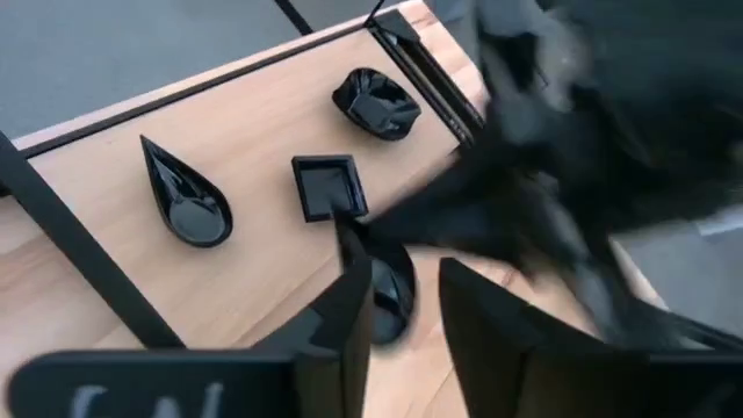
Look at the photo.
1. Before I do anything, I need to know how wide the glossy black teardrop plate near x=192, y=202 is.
It measures about 41 mm.
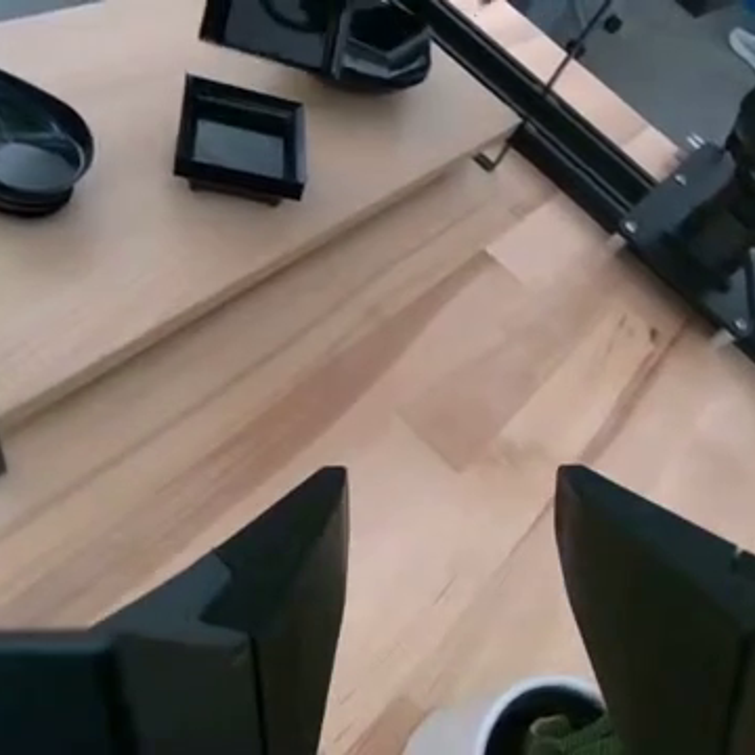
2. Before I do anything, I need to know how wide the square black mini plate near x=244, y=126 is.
It measures about 62 mm.
